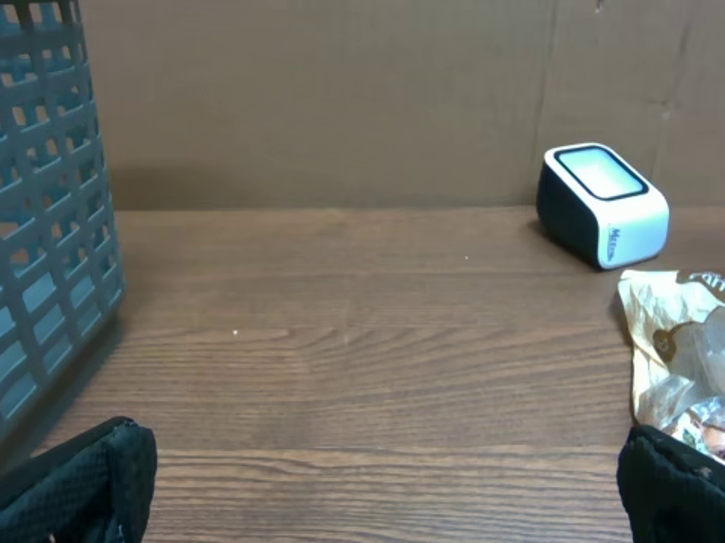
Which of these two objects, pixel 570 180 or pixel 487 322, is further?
pixel 570 180

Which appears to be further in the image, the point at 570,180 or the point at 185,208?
the point at 185,208

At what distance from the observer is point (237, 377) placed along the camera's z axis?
0.360 metres

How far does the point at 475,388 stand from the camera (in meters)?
0.340

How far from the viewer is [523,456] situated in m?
0.290

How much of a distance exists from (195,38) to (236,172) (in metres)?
0.159

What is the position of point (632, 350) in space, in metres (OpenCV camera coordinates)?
(0.206, 0.061, 0.365)

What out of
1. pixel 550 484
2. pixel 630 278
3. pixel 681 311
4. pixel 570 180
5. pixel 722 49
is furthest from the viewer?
pixel 722 49

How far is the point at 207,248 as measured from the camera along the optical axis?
0.540m

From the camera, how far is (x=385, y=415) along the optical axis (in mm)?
323

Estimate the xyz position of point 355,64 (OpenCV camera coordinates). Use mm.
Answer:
(-7, -234, 554)

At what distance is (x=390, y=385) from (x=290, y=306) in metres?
0.132

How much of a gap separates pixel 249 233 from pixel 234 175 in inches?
4.30

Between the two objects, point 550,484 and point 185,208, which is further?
point 185,208

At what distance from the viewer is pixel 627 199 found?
45.6 centimetres

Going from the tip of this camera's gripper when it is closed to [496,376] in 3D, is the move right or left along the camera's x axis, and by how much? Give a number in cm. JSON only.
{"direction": "right", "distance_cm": 9.3}

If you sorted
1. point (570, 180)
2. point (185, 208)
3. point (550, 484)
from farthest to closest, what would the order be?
point (185, 208) > point (570, 180) > point (550, 484)

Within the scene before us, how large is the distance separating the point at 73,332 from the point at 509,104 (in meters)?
0.487

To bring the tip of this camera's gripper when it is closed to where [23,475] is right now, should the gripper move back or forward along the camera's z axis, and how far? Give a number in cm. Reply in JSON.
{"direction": "back", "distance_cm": 2.5}

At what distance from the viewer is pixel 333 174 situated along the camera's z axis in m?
0.625

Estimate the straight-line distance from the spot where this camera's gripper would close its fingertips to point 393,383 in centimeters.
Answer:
25.8

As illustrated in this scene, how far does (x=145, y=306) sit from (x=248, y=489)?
9.06 inches

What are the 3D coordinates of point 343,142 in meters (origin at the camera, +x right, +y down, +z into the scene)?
(-0.023, -0.158, 0.601)

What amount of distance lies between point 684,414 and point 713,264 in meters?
0.274

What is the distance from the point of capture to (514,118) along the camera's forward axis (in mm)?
566

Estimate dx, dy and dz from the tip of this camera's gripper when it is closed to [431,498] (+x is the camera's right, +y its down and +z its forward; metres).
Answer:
(0.035, 0.092, 0.174)

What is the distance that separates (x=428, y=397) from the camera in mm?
335
